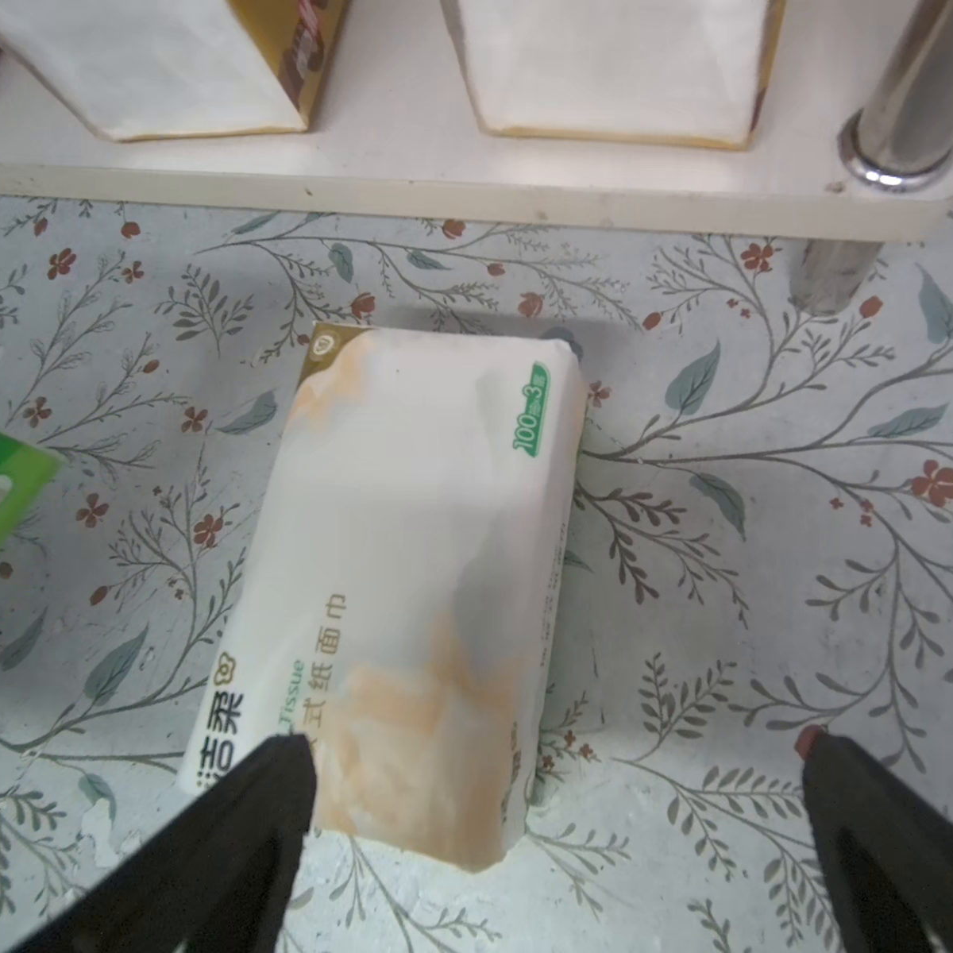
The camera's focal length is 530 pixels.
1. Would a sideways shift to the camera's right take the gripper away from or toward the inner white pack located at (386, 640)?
away from
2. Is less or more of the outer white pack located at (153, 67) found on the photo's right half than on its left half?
less
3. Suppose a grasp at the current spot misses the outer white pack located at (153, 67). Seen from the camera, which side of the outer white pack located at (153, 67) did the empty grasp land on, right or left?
right
